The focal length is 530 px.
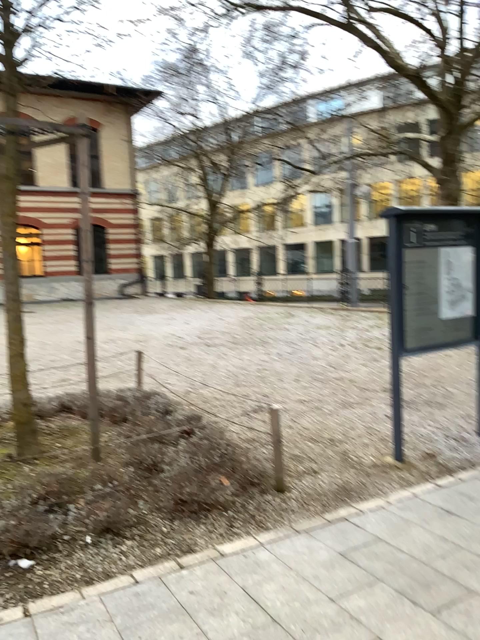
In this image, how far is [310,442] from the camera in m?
4.65

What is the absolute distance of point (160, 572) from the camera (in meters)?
2.66

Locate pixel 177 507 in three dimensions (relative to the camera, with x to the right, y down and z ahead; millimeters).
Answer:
(-391, 1238, 3373)

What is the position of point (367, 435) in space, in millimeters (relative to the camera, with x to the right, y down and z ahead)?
(1146, 1088, 4727)

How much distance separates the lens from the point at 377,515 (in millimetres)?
3225

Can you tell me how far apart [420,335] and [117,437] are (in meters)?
2.52

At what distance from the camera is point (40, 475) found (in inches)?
135

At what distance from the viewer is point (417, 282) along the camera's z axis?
419 cm

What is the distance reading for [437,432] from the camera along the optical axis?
4.69m

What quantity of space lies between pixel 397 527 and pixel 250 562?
3.03 feet

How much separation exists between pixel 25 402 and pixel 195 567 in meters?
2.08

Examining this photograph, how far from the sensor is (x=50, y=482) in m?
3.39

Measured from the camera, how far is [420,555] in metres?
2.76

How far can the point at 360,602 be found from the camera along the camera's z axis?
237 cm

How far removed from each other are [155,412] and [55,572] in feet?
6.92

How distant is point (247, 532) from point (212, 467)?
79 centimetres

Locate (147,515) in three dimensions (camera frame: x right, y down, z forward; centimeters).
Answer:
(-55, 121, 317)
